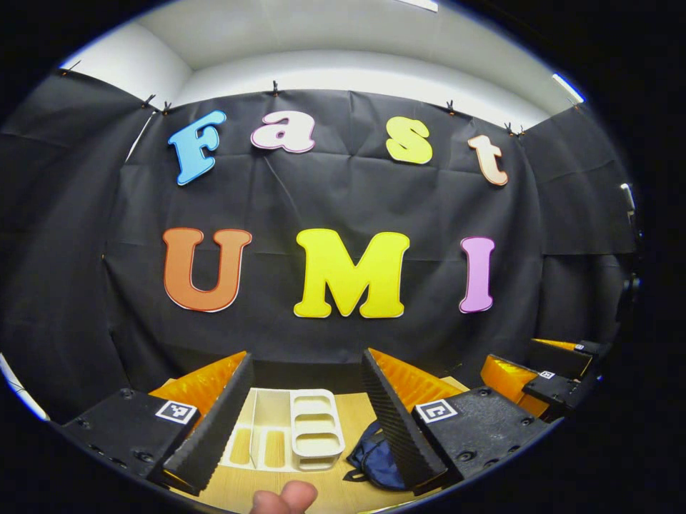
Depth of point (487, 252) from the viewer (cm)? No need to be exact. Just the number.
68

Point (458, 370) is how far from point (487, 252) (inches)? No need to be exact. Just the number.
19

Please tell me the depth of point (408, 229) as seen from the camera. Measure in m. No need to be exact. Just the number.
0.69

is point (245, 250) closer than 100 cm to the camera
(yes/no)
Yes

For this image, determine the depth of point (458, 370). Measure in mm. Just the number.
647

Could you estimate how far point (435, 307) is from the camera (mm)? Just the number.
678

